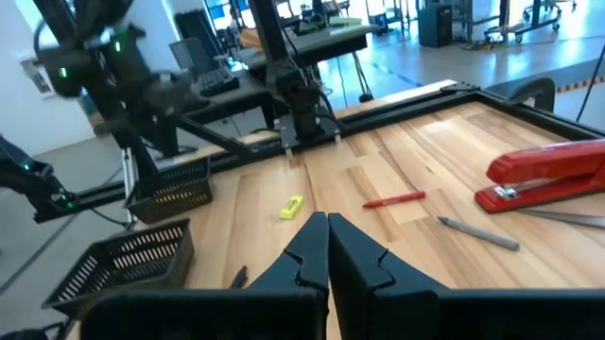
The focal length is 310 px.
The three-part move needed to put the fingertips on the slim grey stick is 8.1 inches to the right, 5.0 inches down and 6.8 inches forward.
In the gripper's forward direction, the gap from the tips to the yellow eraser measures 12.9 inches.
Lining my fingers up with the yellow eraser takes a sideways move of 1.0 inches to the left.
